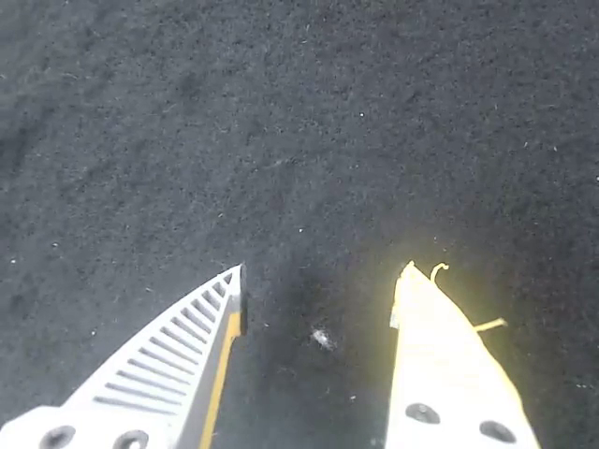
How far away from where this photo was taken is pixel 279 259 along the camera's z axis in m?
0.151

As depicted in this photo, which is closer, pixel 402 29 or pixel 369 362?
pixel 369 362

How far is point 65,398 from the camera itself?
14.1cm

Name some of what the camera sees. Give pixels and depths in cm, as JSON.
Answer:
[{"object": "black cloth", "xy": [282, 112], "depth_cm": 16.4}]

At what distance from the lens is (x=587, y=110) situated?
16.5 centimetres

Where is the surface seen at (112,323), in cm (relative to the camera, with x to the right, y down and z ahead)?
(-6.0, 3.6, 14.7)

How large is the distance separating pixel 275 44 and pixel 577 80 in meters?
0.120

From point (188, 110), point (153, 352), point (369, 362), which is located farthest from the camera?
point (188, 110)

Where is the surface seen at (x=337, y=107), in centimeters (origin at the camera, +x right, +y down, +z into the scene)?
(1.9, -4.3, 16.4)

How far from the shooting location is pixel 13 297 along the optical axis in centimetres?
14.9

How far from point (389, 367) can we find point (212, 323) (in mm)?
66

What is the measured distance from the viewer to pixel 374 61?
0.169 metres

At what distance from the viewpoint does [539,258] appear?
0.495 ft

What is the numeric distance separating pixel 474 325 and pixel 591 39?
0.128m

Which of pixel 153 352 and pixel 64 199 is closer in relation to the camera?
pixel 153 352

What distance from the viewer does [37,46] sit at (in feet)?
0.556

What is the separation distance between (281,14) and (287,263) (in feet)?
0.334

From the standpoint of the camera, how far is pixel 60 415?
0.243ft
